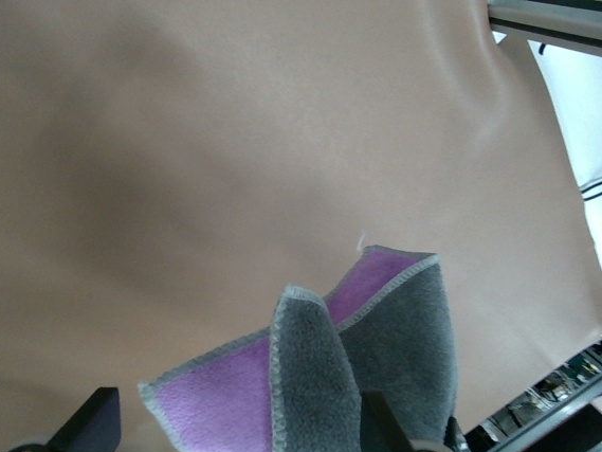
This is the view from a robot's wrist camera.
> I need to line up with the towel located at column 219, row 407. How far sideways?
Approximately 1.1 cm to the left.
